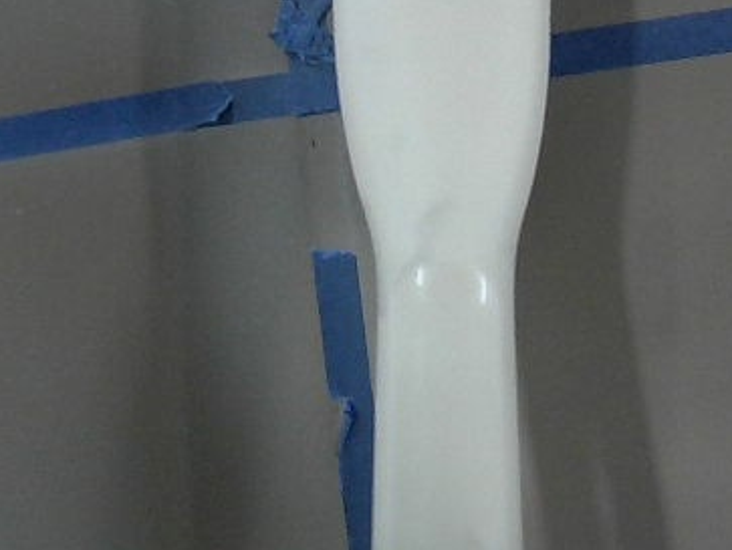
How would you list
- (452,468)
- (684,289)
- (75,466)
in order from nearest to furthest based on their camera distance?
(452,468), (684,289), (75,466)

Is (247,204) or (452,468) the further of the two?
(247,204)

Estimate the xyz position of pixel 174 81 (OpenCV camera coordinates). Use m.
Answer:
(-0.044, -0.045, 0.223)

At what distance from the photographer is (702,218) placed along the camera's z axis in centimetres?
19.9

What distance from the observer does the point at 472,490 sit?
0.516 ft

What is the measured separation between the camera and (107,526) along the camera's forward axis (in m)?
0.22

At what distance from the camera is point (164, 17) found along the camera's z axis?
22.4 cm

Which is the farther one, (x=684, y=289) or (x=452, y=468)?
(x=684, y=289)

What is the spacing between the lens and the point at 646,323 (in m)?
0.20

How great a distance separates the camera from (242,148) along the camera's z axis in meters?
0.22

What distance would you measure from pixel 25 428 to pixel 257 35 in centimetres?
10.5

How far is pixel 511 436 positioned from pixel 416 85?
0.209 ft

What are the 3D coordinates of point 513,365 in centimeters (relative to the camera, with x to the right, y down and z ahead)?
(2.6, 1.6, 16.5)

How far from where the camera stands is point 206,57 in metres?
0.22

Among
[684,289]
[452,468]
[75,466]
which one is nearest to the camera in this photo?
[452,468]

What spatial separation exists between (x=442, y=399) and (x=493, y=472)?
0.60 inches

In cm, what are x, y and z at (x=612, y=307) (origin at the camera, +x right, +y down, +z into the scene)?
(5.4, 0.7, 20.1)

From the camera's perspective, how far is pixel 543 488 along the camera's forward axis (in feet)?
0.67

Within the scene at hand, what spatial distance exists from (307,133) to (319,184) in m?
0.01

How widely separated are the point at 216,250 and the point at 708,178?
0.366ft

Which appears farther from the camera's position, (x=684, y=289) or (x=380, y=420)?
(x=684, y=289)

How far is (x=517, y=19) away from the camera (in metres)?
0.16

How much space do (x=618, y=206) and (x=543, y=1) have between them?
0.06m
